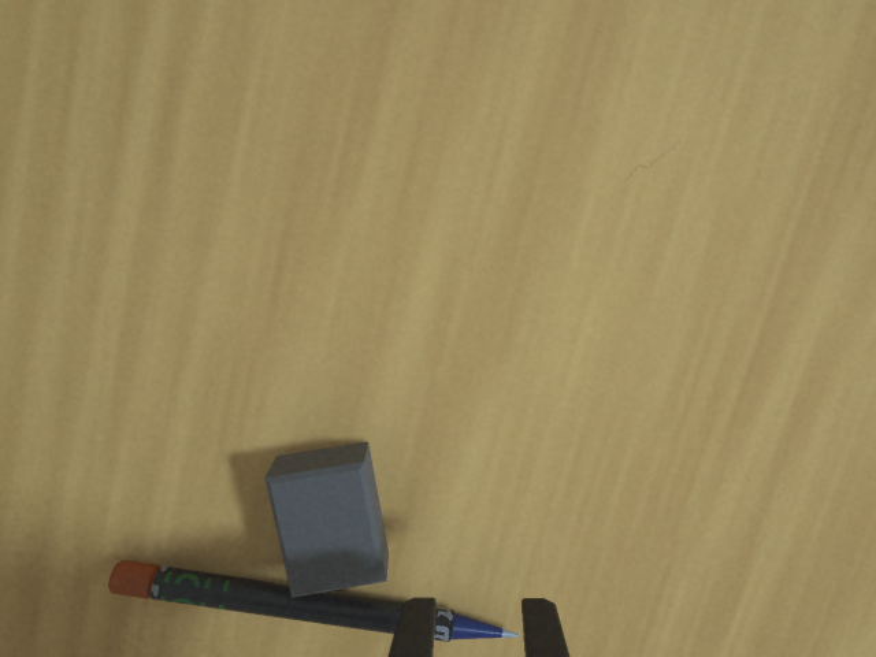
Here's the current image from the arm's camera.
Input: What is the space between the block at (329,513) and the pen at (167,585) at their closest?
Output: 0.4 cm
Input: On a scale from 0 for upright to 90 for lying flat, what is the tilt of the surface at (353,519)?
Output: 90°
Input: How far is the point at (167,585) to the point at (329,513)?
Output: 4.7 cm
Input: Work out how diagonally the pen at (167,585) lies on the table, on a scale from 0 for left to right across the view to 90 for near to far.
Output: 12°
